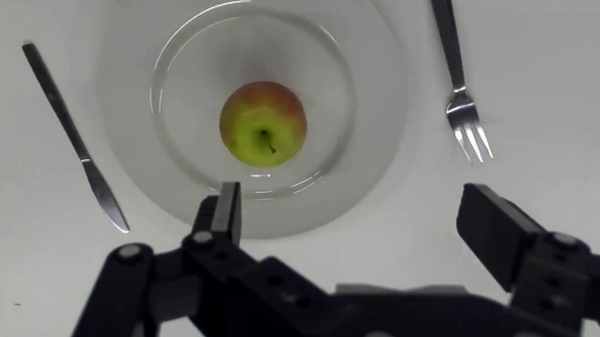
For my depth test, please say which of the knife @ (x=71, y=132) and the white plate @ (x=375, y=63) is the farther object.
My answer is the knife.
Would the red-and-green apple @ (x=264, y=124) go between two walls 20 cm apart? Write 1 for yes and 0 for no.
1
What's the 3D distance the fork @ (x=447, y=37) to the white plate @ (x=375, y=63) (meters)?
They're about 0.062 m apart.
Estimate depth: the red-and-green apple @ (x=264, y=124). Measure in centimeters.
It's roughly 28.6 cm from the lens.
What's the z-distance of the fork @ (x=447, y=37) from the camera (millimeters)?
It's 322 mm away.
